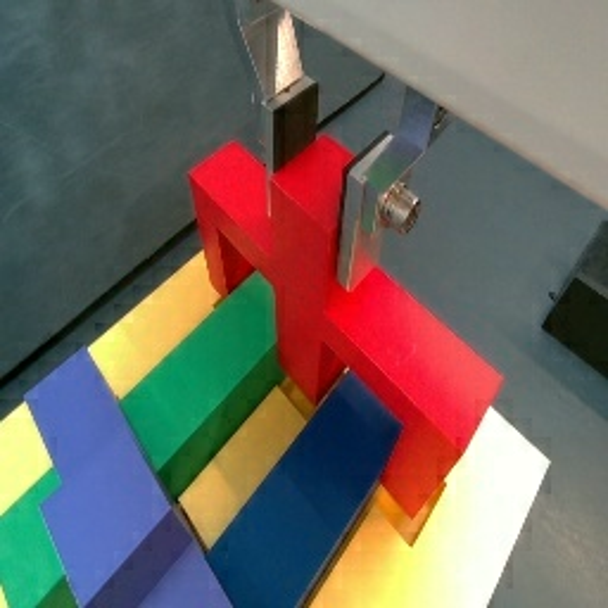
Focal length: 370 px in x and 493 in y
**closer to camera: point (x=288, y=48) or point (x=583, y=333)?**
point (x=288, y=48)

**Tell me: point (x=305, y=77) or point (x=162, y=131), which is nearer the camera?**
point (x=305, y=77)

**Distance, point (x=162, y=131) to point (x=331, y=146) (cm)?**
24.4 centimetres

